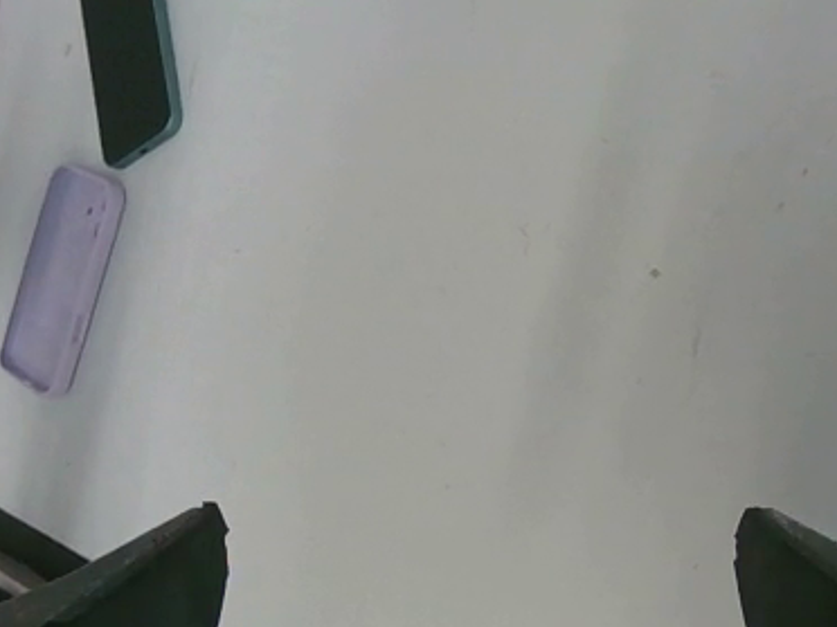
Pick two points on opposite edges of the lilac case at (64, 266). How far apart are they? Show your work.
Real size ≈ 15.6 cm
Endpoints: (29, 387), (93, 172)
Size in the image = √((93 − 29)² + (387 − 172)²) = 224 px
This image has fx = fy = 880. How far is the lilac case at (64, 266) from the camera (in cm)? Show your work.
Distance from the camera = focal length × real size ÷ size in the image = 880 × 15.6 ÷ 224 = 61.3 cm
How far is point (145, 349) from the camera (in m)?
0.554
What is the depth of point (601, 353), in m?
0.392
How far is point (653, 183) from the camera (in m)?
0.385
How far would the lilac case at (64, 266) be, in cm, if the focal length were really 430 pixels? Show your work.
Distance from the camera = focal length × real size ÷ size in the image = 430 × 15.6 ÷ 224 = 29.9 cm
